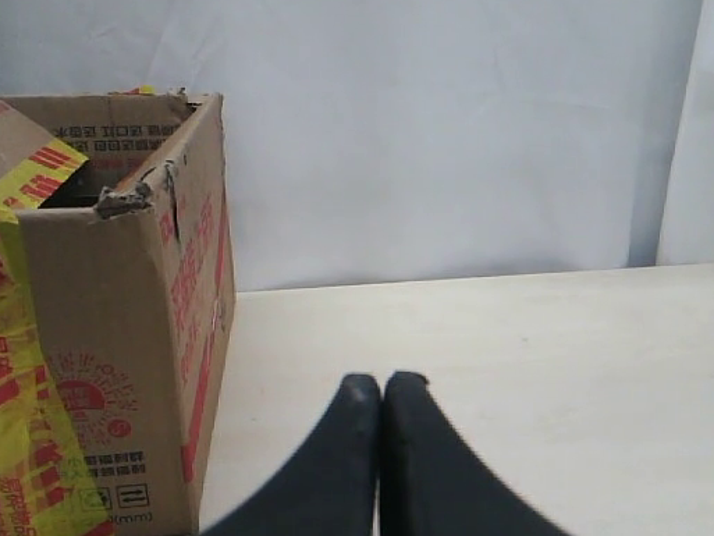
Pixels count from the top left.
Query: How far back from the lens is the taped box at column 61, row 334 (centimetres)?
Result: ~34.7 centimetres.
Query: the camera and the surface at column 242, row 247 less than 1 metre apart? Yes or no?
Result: Yes.
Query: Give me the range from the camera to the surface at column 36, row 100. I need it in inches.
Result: ~23.3 inches.
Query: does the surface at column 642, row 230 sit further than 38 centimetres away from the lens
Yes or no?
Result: Yes.
